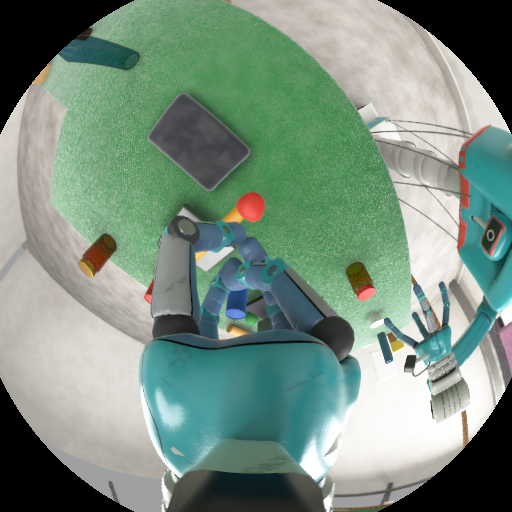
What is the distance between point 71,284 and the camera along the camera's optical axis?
7.129 ft

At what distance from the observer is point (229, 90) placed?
23.4cm

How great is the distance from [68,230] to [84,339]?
329.6cm

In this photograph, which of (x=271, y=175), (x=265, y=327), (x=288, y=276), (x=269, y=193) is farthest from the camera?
(x=265, y=327)

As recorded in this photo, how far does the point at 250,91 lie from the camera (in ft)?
0.78

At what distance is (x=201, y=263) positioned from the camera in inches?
19.10

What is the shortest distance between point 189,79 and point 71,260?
3.35 metres

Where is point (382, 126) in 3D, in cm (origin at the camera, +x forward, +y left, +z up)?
(56.3, -70.2, 71.9)

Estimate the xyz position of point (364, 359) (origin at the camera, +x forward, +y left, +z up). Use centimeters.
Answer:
(302.9, -264.2, -252.0)

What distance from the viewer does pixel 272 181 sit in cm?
37.3

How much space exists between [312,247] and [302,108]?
37.8 cm

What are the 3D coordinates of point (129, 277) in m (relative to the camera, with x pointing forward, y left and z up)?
(1.786, 1.646, -0.280)

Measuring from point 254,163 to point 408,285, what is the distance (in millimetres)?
907

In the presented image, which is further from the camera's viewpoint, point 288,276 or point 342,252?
point 342,252

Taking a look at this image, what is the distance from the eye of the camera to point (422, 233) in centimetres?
122.9

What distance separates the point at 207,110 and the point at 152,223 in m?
0.35

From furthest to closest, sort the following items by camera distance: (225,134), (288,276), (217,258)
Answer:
(217,258) > (225,134) > (288,276)

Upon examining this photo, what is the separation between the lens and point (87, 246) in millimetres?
1468

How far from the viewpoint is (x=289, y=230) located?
1.504 ft

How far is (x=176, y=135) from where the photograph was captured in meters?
0.27

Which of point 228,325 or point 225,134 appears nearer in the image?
point 225,134

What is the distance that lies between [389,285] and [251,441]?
864 mm

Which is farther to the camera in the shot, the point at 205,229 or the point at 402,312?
the point at 402,312
